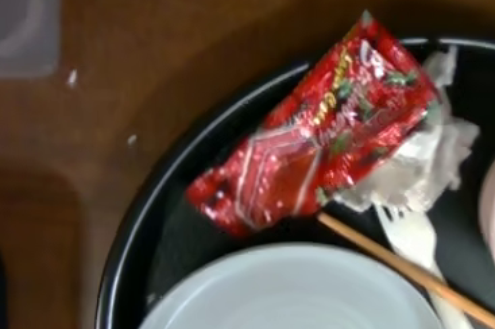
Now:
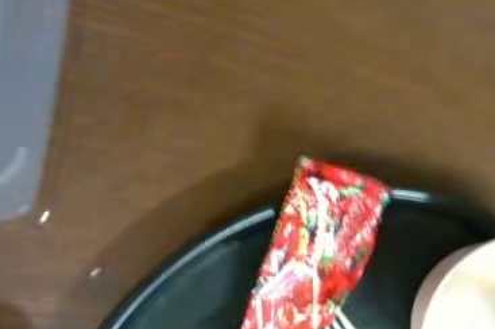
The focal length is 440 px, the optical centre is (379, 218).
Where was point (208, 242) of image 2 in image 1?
[244, 102]
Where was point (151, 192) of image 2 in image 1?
[180, 47]
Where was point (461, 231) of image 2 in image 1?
out of view
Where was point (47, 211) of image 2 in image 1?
[74, 70]
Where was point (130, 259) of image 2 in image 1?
[165, 126]
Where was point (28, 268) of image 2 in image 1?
[65, 136]
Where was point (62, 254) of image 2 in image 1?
[95, 120]
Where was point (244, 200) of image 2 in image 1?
[284, 56]
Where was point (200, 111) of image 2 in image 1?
out of view
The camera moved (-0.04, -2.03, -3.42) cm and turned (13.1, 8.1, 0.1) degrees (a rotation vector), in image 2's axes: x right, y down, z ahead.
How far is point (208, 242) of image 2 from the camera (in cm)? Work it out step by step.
Match in image 1: (244, 102)
Lens distortion: small
Corrected for the turn = (244, 102) rotated by (-13.1, -8.1, -0.1) degrees = (178, 202)
Parallax in y = 202 − 242 = -40 px
Pixels from centre = 202 − 218 = -16 px
Depth = (focal length × move down − pixels from centre × move ahead) ÷ parallax = (440 × (-2.03) − (-16) × (-3.42)) ÷ (-40) = (-893.2 − 54.72) ÷ (-40) = -947.92 ÷ (-40) = 23.7 cm
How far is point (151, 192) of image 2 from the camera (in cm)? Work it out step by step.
Match in image 1: (180, 47)
Lens distortion: small
Corrected for the turn = (180, 47) rotated by (-13.1, -8.1, -0.1) degrees = (115, 147)
Parallax in y = 147 − 192 = -45 px
Pixels from centre = 147 − 218 = -71 px
Depth = (focal length × move down − pixels from centre × move ahead) ÷ parallax = (440 × (-2.03) − (-71) × (-3.42)) ÷ (-45) = (-893.2 − 242.82) ÷ (-45) = -1136.02 ÷ (-45) = 25.2 cm
